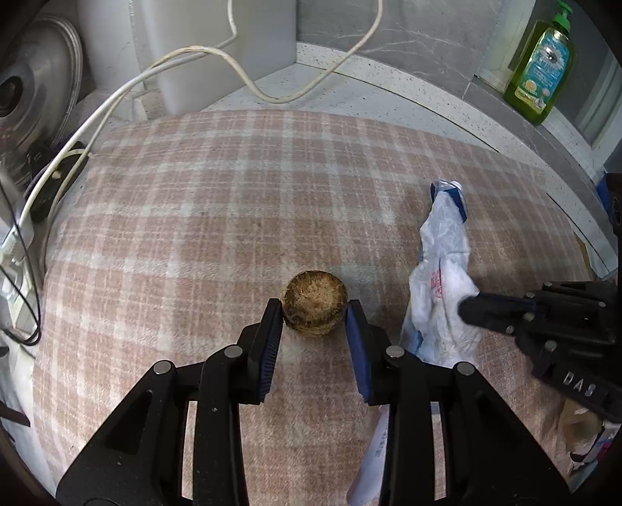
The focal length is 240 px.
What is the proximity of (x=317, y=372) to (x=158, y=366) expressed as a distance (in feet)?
0.283

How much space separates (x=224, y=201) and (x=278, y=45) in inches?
12.61

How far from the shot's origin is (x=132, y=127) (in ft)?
0.674

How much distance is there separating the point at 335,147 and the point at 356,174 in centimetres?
4.0

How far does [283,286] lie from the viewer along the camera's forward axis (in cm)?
14.5

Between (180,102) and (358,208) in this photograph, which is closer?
(358,208)

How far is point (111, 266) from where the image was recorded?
13.2 centimetres

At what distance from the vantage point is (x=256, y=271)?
147 millimetres

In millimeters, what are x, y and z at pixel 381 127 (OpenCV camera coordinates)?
(79, -137, 244)

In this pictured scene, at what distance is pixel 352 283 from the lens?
0.151m

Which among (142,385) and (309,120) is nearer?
(142,385)

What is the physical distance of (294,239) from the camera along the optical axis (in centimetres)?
16.2

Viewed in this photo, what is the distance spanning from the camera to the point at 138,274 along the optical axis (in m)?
0.134

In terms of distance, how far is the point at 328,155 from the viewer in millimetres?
208

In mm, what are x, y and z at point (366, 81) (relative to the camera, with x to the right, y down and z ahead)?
(95, -288, 340)

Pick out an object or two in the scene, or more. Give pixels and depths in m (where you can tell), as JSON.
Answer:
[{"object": "white cable", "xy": [273, 100]}, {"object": "green soap bottle", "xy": [544, 66]}, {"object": "brown puck", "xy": [315, 304], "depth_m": 0.114}]

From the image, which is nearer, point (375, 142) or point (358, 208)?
point (358, 208)

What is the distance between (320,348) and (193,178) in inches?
6.43
